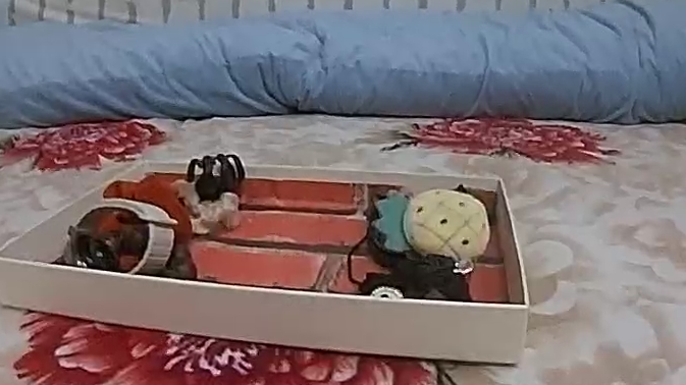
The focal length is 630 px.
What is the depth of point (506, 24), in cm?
99.5
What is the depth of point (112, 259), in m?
0.364
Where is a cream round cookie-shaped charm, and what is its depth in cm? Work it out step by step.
Position in the image: (444, 221)
Edges: (407, 214), (489, 233)
Span in pixels = √((489 − 407)² + (233 − 214)²) = 84 px
Physical span ≈ 5.5 cm
Distance = focal length × physical span / span in pixels = 630 × 5.5 / 84 = 41.2 cm
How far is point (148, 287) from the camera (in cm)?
32.2
